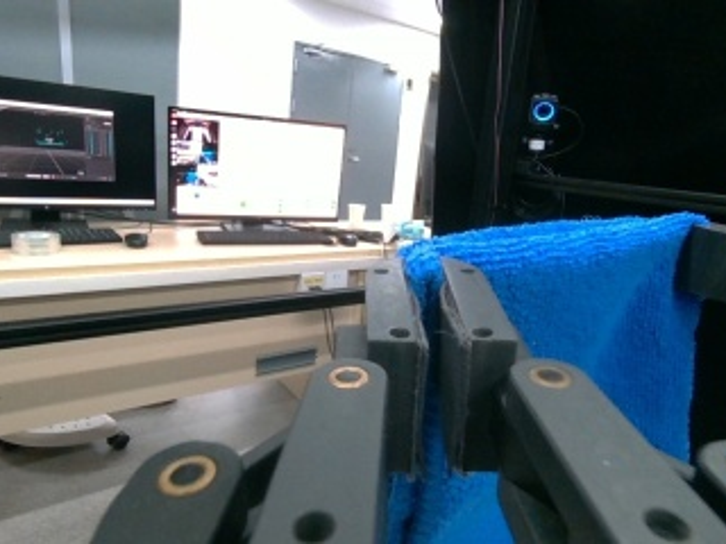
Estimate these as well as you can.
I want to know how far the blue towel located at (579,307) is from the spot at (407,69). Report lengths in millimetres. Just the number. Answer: 5370
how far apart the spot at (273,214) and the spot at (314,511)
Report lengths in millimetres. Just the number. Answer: 1774
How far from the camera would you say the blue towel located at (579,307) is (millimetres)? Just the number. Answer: 157
